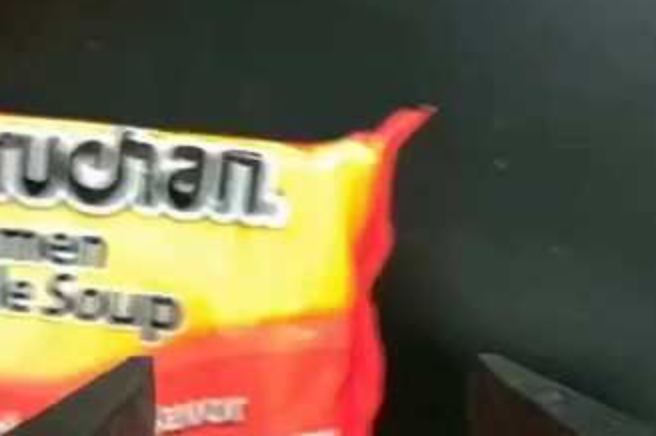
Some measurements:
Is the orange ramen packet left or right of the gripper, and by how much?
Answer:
5.8 cm to the left.
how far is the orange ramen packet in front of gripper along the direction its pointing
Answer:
Approx. 1.9 cm.
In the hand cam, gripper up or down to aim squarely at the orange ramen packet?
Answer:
Up.
